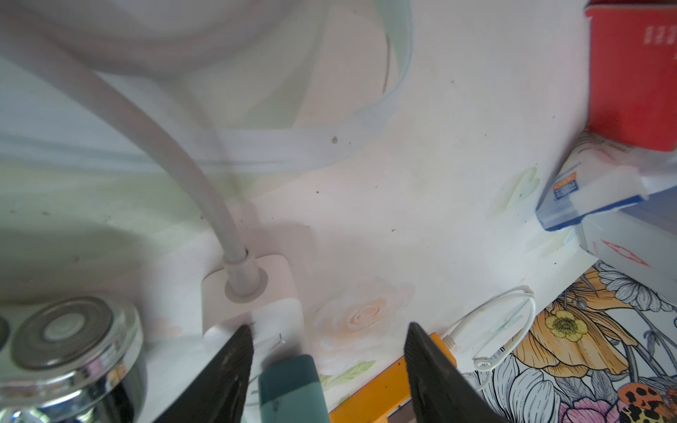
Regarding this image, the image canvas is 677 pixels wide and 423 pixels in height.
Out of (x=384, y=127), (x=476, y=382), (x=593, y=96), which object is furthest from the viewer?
(x=476, y=382)

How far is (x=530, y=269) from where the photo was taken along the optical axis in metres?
0.318

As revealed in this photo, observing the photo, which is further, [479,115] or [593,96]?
[593,96]

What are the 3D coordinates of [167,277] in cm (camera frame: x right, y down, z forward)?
(-6.7, 2.8, 9.8)

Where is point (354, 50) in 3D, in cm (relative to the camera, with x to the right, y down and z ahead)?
(0.8, -5.1, 8.4)

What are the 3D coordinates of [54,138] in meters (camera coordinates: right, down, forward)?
(-0.074, -0.016, 0.063)

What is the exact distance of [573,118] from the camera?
0.167m

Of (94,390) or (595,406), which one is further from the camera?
(595,406)

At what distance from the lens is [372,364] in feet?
0.831

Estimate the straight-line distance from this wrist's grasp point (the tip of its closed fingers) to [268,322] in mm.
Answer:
26

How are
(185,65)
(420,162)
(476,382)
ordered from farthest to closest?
1. (476,382)
2. (420,162)
3. (185,65)

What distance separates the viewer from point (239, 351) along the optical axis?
0.269 feet

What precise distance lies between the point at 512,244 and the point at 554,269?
22.2 cm

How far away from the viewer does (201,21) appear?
6.2 cm

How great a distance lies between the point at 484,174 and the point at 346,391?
25.3 cm

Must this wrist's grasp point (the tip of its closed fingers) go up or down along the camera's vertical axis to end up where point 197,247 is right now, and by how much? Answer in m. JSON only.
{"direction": "up", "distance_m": 0.034}

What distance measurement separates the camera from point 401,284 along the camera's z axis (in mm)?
187

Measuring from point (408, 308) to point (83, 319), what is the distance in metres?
0.214

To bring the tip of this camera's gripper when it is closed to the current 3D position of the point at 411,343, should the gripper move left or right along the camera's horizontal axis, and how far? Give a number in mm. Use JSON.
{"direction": "right", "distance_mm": 31}

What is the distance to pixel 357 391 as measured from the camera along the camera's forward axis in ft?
0.910

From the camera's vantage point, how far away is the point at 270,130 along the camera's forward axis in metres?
0.085

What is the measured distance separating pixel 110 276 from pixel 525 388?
30.83 inches

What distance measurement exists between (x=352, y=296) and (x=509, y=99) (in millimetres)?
146

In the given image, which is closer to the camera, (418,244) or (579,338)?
(418,244)

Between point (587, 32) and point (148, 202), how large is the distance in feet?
0.733

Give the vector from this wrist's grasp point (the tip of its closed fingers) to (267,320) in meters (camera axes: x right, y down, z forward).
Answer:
(-0.026, -0.006, 0.001)

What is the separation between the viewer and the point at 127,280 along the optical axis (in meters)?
0.091
